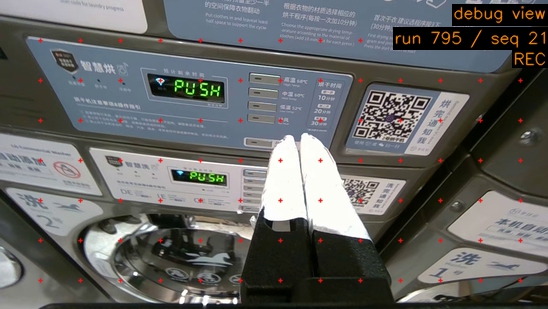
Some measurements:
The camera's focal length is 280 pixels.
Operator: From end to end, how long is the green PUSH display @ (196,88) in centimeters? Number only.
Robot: 7.1
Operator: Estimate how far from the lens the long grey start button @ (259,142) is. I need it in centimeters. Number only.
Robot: 30.7
